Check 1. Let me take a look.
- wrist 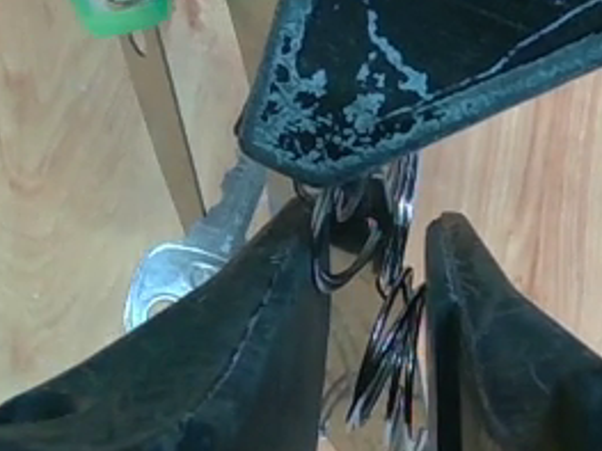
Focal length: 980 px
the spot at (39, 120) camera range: 0.27 m
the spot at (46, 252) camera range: 0.28 m
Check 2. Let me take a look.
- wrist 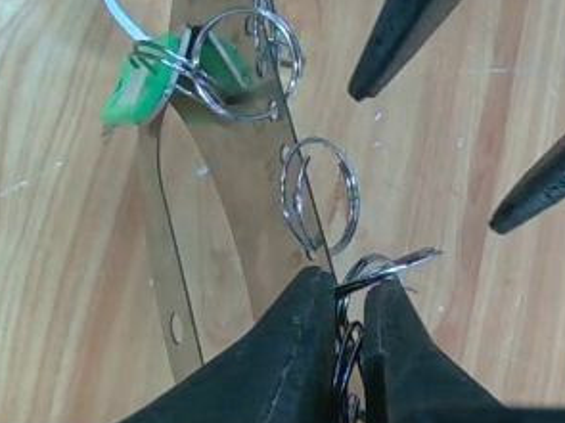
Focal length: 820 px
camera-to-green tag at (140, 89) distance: 0.20 m
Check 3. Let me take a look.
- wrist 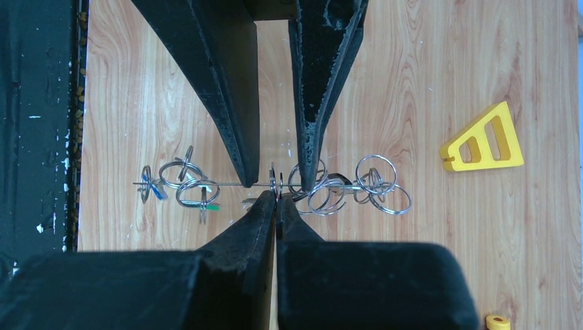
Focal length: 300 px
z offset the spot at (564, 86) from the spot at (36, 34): 0.20 m
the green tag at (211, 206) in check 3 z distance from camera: 0.31 m
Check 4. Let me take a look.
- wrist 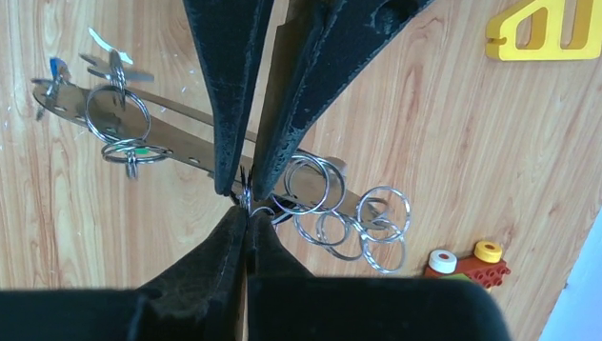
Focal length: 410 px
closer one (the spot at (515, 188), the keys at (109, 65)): the keys at (109, 65)
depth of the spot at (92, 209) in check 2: 0.28 m
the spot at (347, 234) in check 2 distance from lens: 0.31 m
